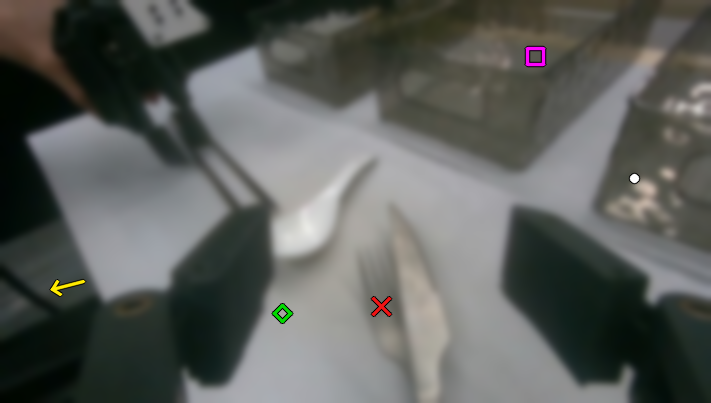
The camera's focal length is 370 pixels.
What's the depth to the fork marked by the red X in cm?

20.7 centimeters

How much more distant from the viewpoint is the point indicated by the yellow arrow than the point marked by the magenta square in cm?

74.6 centimeters

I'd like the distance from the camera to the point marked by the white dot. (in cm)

20.6 centimeters

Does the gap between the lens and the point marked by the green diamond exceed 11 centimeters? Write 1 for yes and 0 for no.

1

